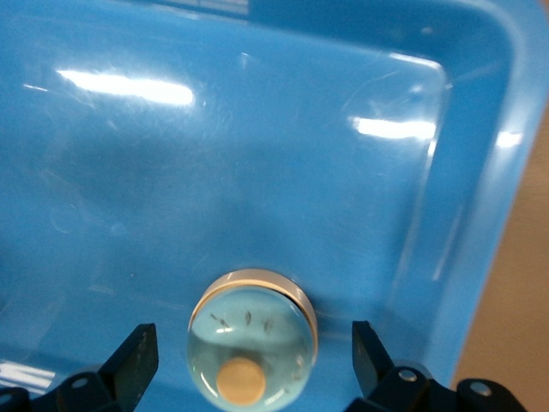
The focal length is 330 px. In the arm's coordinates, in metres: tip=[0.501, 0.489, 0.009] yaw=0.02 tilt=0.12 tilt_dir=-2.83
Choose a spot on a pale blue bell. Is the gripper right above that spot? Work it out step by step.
Pale blue bell: at (251, 339)
Spot straight below the gripper: (254, 328)
Gap right in the image ≈ 0.002 m
Gap up in the image ≈ 0.008 m (as if seen from straight overhead; perspective puts the point's pixel below the landing spot)
Image right, in the arm's axes = (cos(yaw), sin(yaw)) = (cos(0.02), sin(0.02)) = (1.000, 0.020)
Image up, in the arm's axes = (-sin(yaw), cos(yaw)) = (-0.020, 1.000)
Move = gap right × image right + gap up × image up = 0.002 × (1.000, 0.020) + 0.008 × (-0.020, 1.000) = (0.002, 0.008) m
Target = tip + move = (0.501, 0.489) + (0.002, 0.008) = (0.503, 0.497) m
Length of the move = √(0.002² + 0.008²) = 0.008 m
Lined up (within 0.02 m)? 0.008 < 0.02, so yes
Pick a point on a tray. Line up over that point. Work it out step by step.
Tray: at (257, 172)
Spot straight below the gripper: (254, 328)
Gap right in the image ≈ 0.002 m
Gap up in the image ≈ 0.077 m
Image right, in the arm's axes = (cos(yaw), sin(yaw)) = (cos(0.02), sin(0.02)) = (1.000, 0.020)
Image up, in the arm's axes = (-sin(yaw), cos(yaw)) = (-0.020, 1.000)
Move = gap right × image right + gap up × image up = 0.002 × (1.000, 0.020) + 0.077 × (-0.020, 1.000) = (0.000, 0.077) m
Target = tip + move = (0.501, 0.489) + (0.000, 0.077) = (0.501, 0.566) m
Length of the move = √(0.000² + 0.077²) = 0.077 m
Already lined up (within 0.02 m)? 0.077 ≥ 0.02, so no
